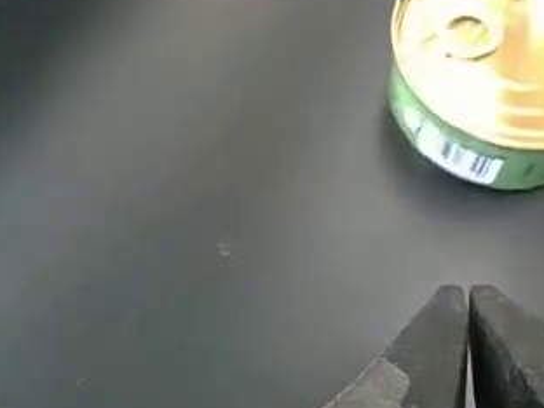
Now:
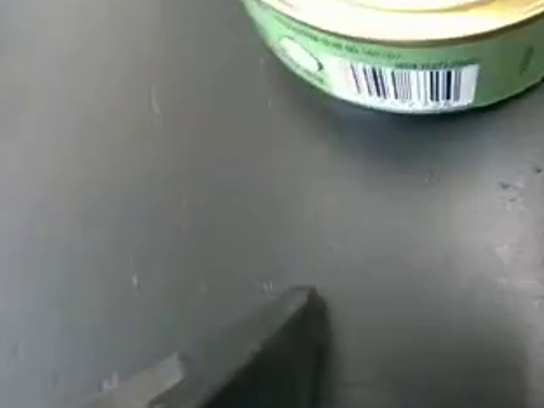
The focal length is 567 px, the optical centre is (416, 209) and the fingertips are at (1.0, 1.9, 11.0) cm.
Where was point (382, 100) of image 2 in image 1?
[442, 160]
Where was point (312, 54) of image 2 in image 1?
[421, 121]
